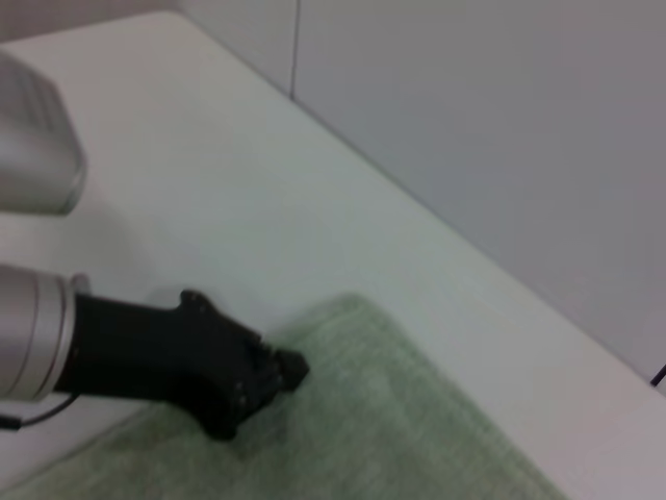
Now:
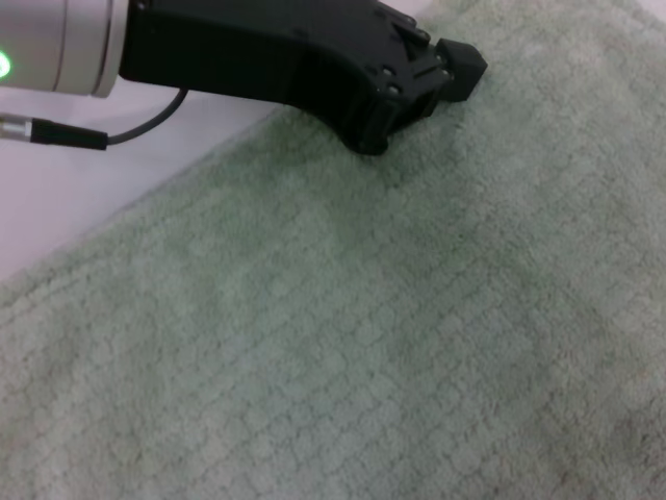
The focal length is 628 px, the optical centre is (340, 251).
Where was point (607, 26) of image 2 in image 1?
[393, 362]
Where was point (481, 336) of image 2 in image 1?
out of view
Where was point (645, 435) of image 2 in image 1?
out of view
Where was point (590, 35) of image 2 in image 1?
[382, 368]
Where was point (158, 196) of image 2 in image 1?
[44, 476]
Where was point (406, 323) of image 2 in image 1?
out of view
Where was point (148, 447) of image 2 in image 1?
out of view
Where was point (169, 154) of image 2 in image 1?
[57, 437]
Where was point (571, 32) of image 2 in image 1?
[370, 364]
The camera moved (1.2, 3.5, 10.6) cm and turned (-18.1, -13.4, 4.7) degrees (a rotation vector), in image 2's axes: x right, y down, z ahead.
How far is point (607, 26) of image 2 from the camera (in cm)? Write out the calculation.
Match in image 1: (393, 362)
Lens distortion: small
Without the rotation = (393, 362) rotated by (18.1, 13.4, -4.7) degrees = (548, 150)
Parallax in y = 150 - 26 = 124 px
Pixels from centre = 150 - 251 = -101 px
Depth = (focal length * move down - pixels from centre * move ahead) / parallax = (628 * 3.5 - (-101) * 10.6) / 124 = (2198 - (-1070.6)) / 124 = 3268.6 / 124 = 26.4 cm
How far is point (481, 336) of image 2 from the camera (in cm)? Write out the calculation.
Match in image 1: out of view, so can't triangulate
Depth by eye ~ 21.9 cm
